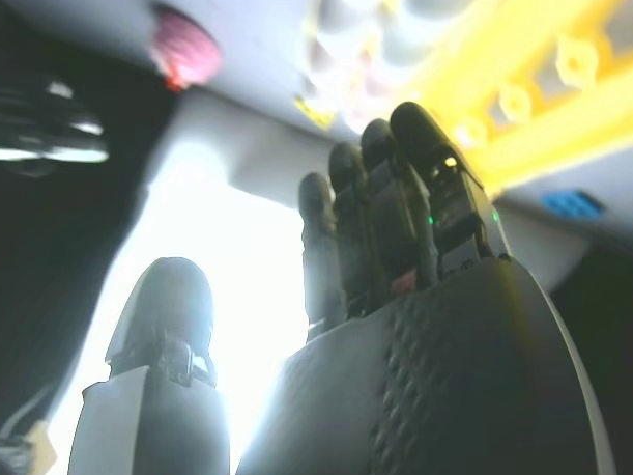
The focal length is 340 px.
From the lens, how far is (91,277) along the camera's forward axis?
477mm

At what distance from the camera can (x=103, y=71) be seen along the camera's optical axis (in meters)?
0.555

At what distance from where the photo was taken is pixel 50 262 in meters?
0.472

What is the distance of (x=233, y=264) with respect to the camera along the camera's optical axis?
19.16 inches

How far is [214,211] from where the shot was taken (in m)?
0.503

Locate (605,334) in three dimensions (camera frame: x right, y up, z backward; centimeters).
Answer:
(36.4, -12.2, -39.7)

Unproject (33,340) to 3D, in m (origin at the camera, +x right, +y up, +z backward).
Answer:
(-0.353, -0.129, -0.438)

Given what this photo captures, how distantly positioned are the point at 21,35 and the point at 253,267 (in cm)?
49.3

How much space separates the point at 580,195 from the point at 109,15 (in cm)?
55.7

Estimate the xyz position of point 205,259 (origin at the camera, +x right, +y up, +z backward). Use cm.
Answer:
(-15.5, -3.2, -49.0)

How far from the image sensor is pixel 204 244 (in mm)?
495

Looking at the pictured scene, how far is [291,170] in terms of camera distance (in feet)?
1.615

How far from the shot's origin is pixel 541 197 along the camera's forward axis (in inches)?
14.36

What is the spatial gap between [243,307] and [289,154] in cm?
22.6

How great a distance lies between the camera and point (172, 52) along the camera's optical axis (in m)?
0.361

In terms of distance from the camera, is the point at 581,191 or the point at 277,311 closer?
the point at 581,191

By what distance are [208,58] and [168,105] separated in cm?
18.6

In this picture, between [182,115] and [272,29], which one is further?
[182,115]

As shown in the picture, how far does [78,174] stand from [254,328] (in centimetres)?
33.3

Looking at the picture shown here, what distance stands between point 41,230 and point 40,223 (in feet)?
0.034
